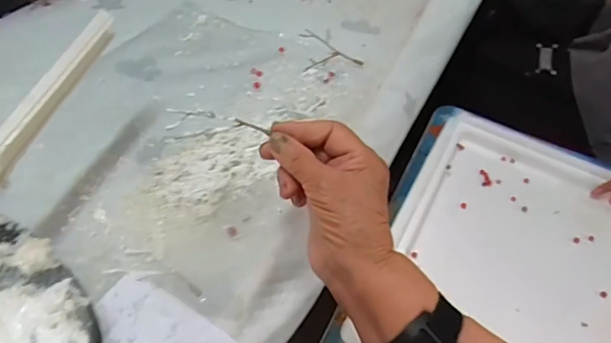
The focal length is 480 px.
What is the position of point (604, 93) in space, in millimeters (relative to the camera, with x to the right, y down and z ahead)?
(498, -129, 793)

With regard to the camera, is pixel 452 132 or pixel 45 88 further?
pixel 452 132

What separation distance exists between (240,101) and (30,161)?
212mm

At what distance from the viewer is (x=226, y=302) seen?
1.155 ft

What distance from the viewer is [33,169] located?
428 millimetres

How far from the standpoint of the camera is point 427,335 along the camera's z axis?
0.290m

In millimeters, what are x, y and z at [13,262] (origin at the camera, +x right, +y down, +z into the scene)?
(-185, 58, 301)

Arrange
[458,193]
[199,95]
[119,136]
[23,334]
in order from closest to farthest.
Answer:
[23,334] < [119,136] < [199,95] < [458,193]

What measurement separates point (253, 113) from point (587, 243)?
0.505m

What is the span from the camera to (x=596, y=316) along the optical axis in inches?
23.25

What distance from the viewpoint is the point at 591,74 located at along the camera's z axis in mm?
797

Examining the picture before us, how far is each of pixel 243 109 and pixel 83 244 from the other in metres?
0.217

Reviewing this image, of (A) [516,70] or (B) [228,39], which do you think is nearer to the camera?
(B) [228,39]

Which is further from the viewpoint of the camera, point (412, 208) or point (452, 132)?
point (452, 132)

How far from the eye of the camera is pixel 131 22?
0.616 meters

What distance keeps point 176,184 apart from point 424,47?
0.391 meters

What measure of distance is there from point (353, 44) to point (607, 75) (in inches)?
18.49

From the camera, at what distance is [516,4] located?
2.714 ft

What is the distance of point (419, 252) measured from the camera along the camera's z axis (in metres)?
0.626

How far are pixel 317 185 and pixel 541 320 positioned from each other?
1.398 feet

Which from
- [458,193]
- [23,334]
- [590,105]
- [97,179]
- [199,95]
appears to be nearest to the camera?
[23,334]

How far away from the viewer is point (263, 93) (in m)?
0.536

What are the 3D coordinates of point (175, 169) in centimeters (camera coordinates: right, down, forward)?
(-12.1, -0.2, 44.3)
